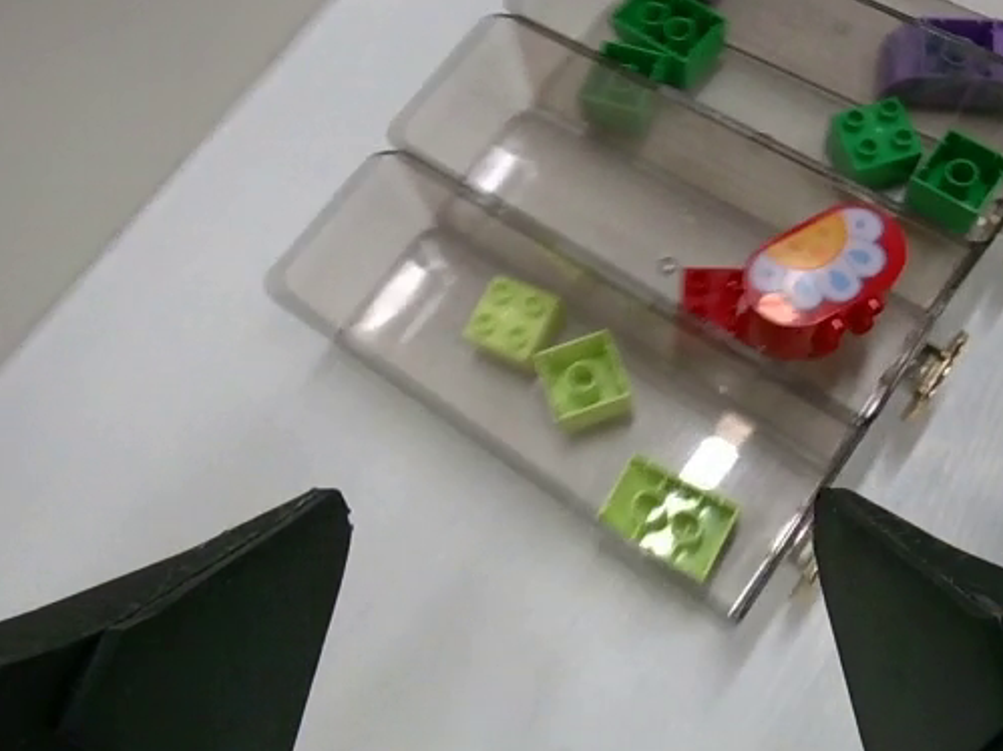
Input: If the green brick located at [676, 521] were pushed sideways toward the image's middle, would it go right or left?
Output: left
Input: Suppose someone pokes the green brick located at [676, 521] so it slides left in the picture; does it go away from the centre or toward the centre of the frame?
Output: toward the centre
